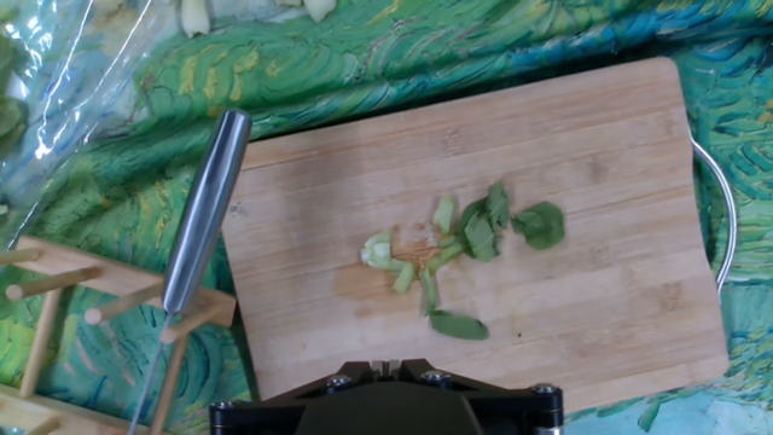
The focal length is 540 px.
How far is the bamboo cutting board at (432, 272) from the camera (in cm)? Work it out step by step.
Real size ≈ 33.3 cm
Endpoints: (242, 312), (698, 217)
Size in pixels = √((698 - 242)² + (312 - 217)²) = 466 px
Distance from the camera = focal length · real size / size in pixels = 540 · 33.3 / 466 = 38.6 cm
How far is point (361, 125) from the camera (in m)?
0.382
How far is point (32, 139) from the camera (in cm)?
39.1
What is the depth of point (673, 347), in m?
0.401
